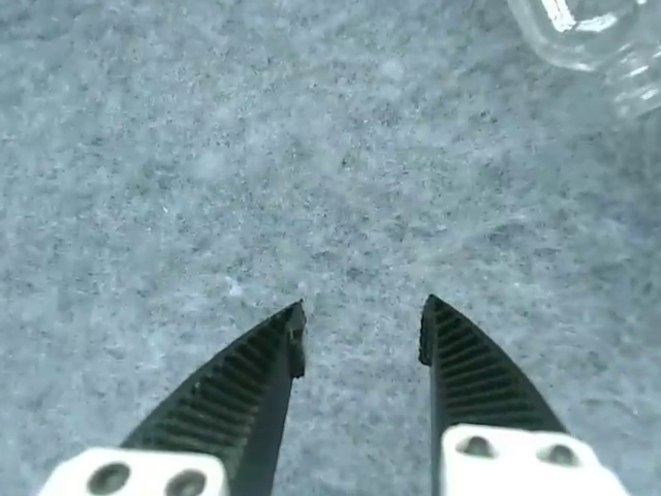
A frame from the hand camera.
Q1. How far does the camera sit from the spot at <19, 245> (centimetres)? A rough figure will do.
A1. About 17 centimetres.

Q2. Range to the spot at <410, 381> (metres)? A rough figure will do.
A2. About 0.15 metres.

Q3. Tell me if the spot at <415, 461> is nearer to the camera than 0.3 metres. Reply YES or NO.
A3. YES

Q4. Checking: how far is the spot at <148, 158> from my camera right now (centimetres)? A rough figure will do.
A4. 16 centimetres from the camera.

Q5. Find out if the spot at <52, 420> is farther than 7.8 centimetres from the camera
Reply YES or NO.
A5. YES

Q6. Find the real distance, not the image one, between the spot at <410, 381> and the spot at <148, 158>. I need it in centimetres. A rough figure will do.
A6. About 11 centimetres.

